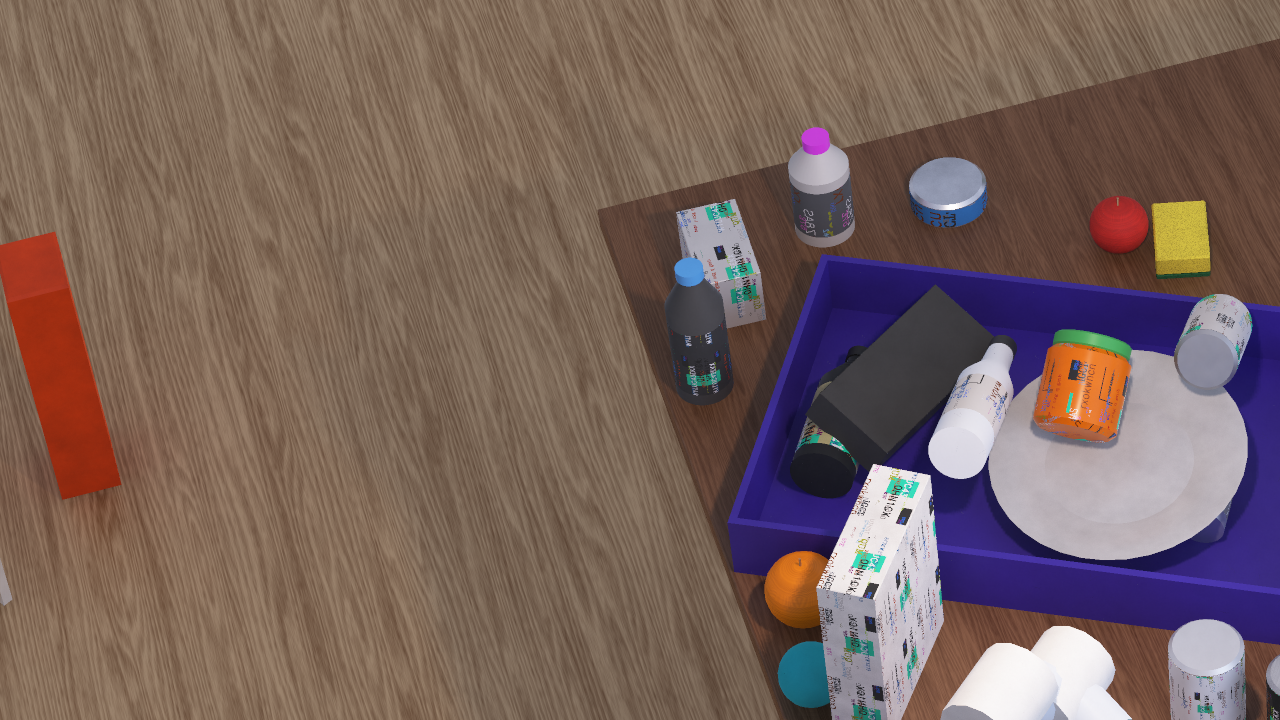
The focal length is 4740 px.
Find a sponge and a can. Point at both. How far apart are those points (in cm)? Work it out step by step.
Sponge: pixel (1181, 240), depth: about 512.7 cm
Can: pixel (1207, 672), depth: about 458.9 cm
Difference across the image: about 43.3 cm
Depth difference = 512.7 - 458.9 = 53.8 cm
Total distance = sqrt(difference across the image^2 + depth difference^2) = sqrt(43.3^2 + 53.8^2) = 69.1 cm
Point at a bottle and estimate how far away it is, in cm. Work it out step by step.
Position in the image: (821, 191)
Edges: (791, 190), (850, 184)
Apparent size = sqrt((850 - 791)^2 + (190 - 184)^2) = 59 px
Actual size: about 6.4 cm
Depth = focal length * actual size / apparent size = 4740 * 6.4 / 59 = 514.2 cm
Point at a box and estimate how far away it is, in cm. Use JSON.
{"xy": [881, 597], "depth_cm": 457.8}
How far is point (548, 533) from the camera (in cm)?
601.3
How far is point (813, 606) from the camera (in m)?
4.783
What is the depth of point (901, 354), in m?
4.956
